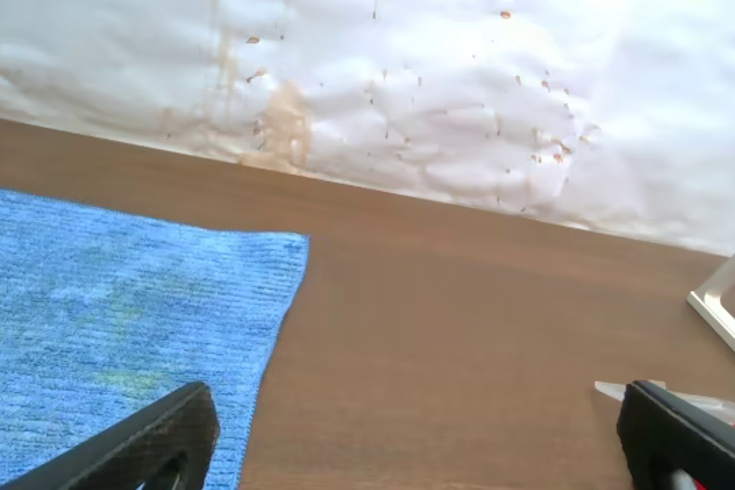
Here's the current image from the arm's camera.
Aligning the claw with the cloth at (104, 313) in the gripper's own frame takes 232 mm to the left and 112 mm down.
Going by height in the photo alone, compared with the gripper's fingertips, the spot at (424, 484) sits lower.
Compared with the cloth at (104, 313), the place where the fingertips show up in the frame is lower.
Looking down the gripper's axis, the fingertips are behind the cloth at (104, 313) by 177 mm.
